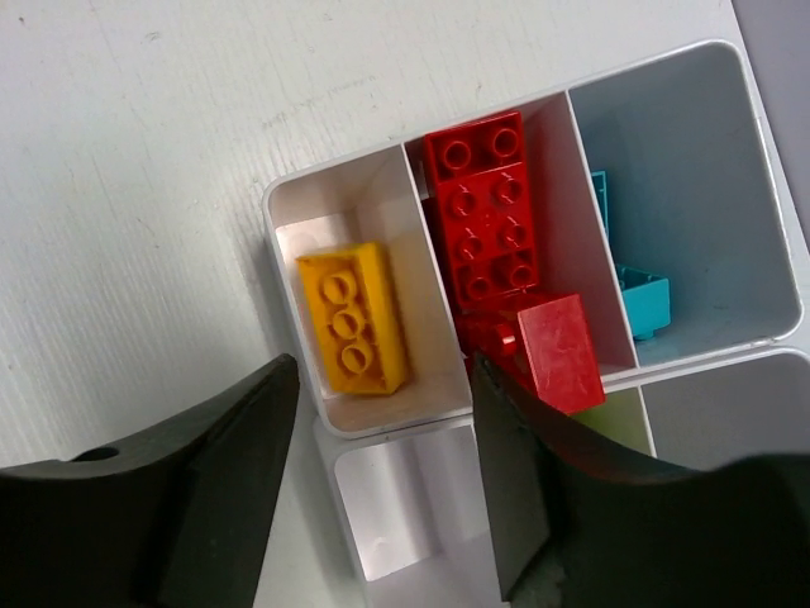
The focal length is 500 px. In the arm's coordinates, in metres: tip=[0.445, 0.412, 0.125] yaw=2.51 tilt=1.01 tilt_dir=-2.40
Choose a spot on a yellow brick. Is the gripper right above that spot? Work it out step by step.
Yellow brick: pixel (347, 281)
Where the gripper would land: (356, 364)
Gap right in the image ≈ -0.005 m
Gap up in the image ≈ 0.030 m
Image right, in the arm's axes = (cos(yaw), sin(yaw)) = (cos(2.51), sin(2.51)) = (-0.807, 0.590)
Image up, in the arm's axes = (-sin(yaw), cos(yaw)) = (-0.590, -0.807)
Move = gap right × image right + gap up × image up = -0.005 × (-0.807, 0.590) + 0.030 × (-0.590, -0.807) = (-0.014, -0.027) m
New position = tip + move = (0.445, 0.412) + (-0.014, -0.027) = (0.431, 0.385) m
Distance to move = √((-0.014)² + (-0.027)²) = 0.030 m
Lined up (within 0.02 m)? 0.030 ≥ 0.02, so no
